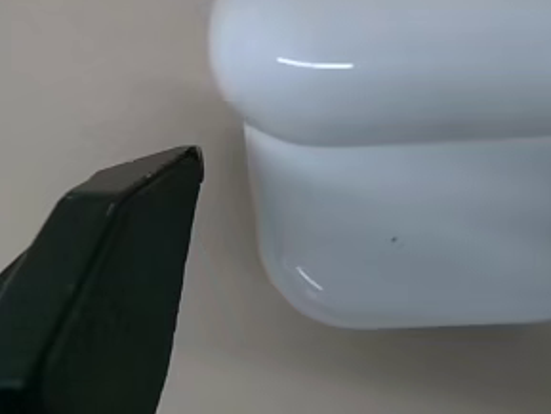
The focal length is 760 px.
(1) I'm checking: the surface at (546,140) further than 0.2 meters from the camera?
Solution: No
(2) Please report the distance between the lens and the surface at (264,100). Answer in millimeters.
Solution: 82
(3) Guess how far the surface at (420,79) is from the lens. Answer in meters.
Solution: 0.076
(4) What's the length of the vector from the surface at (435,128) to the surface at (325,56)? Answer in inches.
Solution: 0.6
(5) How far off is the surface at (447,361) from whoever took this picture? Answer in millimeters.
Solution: 103
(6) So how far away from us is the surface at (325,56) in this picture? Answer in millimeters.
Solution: 77
